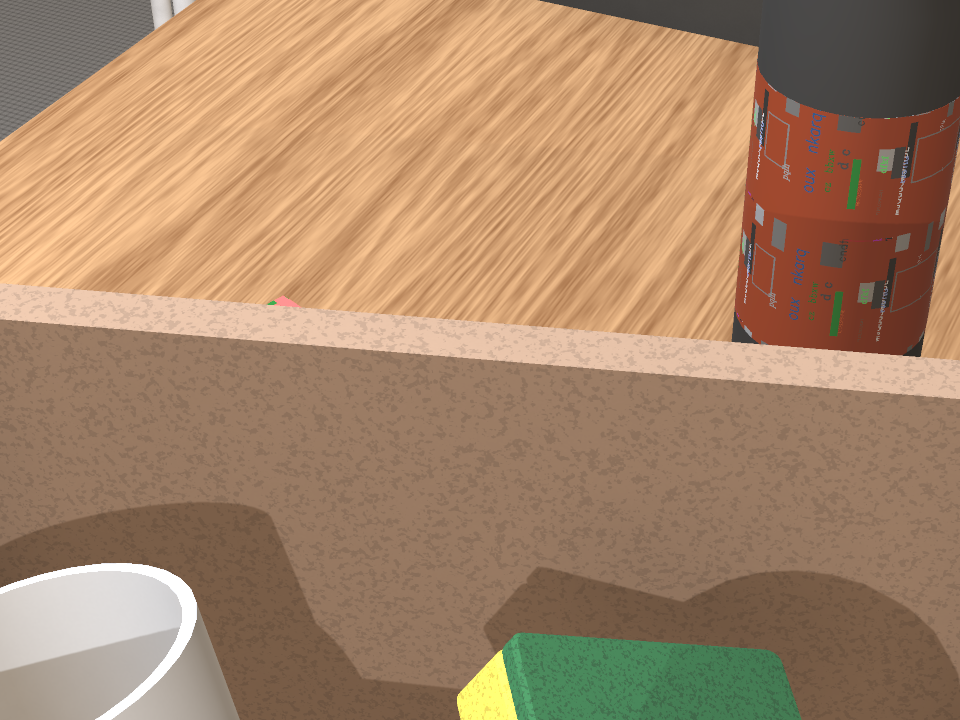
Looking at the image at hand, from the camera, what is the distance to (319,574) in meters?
0.43

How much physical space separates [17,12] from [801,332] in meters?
2.44

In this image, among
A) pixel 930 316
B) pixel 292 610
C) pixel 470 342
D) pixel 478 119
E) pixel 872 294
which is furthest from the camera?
pixel 478 119

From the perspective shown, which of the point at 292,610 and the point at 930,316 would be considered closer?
the point at 292,610

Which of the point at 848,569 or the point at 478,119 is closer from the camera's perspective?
the point at 848,569

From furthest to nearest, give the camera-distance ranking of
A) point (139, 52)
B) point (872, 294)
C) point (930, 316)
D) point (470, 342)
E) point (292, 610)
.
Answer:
point (139, 52)
point (930, 316)
point (872, 294)
point (292, 610)
point (470, 342)

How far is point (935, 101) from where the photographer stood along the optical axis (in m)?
0.60

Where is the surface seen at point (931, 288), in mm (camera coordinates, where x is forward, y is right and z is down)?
(670, 174, -28)

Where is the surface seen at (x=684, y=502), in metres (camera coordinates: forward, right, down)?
(0.398, 0.047, 0.033)

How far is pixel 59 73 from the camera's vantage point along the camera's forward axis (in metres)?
2.69

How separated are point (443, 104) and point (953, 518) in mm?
566

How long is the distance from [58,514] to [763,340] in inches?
12.98

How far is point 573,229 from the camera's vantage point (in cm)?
81.8

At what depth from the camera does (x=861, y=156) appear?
60.9 centimetres

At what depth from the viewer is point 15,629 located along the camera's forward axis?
14.72 inches

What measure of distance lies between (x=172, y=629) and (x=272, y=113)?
1.892 ft

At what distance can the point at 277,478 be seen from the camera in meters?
0.41

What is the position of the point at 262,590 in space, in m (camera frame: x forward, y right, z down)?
(0.438, -0.055, 0.058)

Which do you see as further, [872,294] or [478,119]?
[478,119]

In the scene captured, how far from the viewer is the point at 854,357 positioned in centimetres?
37.9

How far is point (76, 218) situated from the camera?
32.76 inches

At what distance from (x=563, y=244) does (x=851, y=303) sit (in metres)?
0.19

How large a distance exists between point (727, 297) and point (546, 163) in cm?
13.9
